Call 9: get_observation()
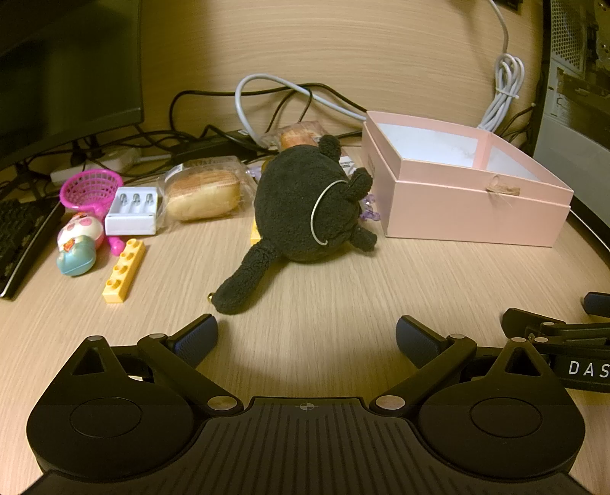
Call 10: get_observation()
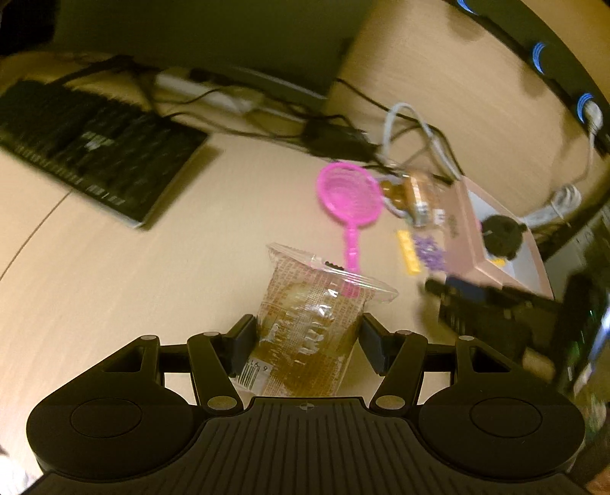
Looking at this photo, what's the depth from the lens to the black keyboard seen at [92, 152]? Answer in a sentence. The camera sees the black keyboard seen at [92, 152] at a depth of 22 cm.
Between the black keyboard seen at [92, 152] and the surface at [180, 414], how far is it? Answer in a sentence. The surface at [180, 414] and the black keyboard seen at [92, 152] sit about 28 cm from each other.
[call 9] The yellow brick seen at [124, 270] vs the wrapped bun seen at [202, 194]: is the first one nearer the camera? yes
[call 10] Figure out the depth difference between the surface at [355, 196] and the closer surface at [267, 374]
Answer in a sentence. Behind the surface at [267, 374], at a greater camera distance, sits the surface at [355, 196], by 23 cm.
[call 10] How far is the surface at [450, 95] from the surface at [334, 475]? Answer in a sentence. The vector from the surface at [450, 95] to the surface at [334, 475] has a length of 49 cm.
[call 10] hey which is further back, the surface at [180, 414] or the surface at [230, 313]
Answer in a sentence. Between the surface at [180, 414] and the surface at [230, 313], the more distant from the lens is the surface at [230, 313].
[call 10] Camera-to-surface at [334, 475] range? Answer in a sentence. The distance between the lens and the surface at [334, 475] is 4 cm.
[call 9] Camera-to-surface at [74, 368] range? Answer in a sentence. The camera is separated from the surface at [74, 368] by 6 cm.
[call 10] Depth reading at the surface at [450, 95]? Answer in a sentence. From the lens, the surface at [450, 95] is about 37 cm away.
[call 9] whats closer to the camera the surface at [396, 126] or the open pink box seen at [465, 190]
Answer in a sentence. Weighing the surface at [396, 126] against the open pink box seen at [465, 190] for camera distance, the nearer is the open pink box seen at [465, 190].
